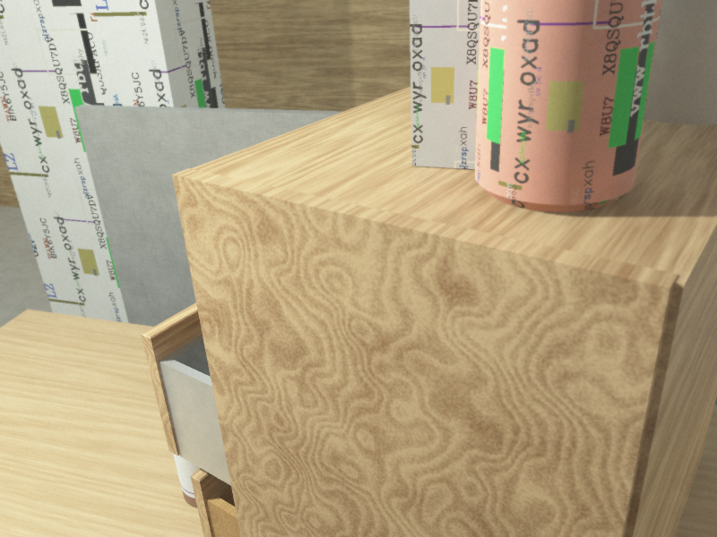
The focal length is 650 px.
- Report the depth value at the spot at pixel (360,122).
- Looking through the camera, the spot at pixel (360,122) is about 461 mm away.
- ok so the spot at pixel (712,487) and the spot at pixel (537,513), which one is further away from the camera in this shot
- Of the two, the spot at pixel (712,487) and the spot at pixel (537,513), the farther is the spot at pixel (712,487).
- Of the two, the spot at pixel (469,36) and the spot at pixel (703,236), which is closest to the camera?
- Of the spot at pixel (469,36) and the spot at pixel (703,236), the one in front from the camera's view is the spot at pixel (703,236).
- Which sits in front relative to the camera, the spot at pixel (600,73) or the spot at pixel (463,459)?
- The nearer to the camera, of the spot at pixel (600,73) and the spot at pixel (463,459), is the spot at pixel (600,73).
